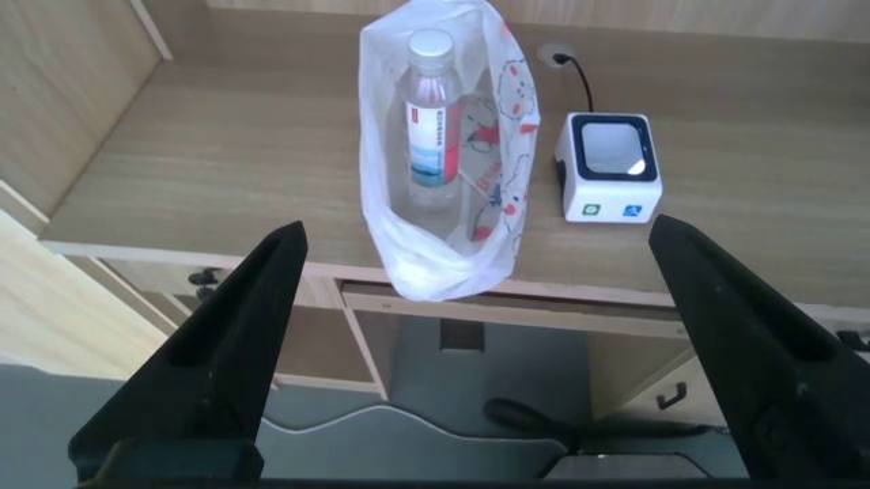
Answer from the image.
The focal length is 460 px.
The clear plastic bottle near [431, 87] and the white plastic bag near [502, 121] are 177mm apart.
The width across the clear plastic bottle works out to 48mm.
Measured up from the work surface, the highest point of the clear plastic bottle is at 192mm.
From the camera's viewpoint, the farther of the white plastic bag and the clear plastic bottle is the white plastic bag.
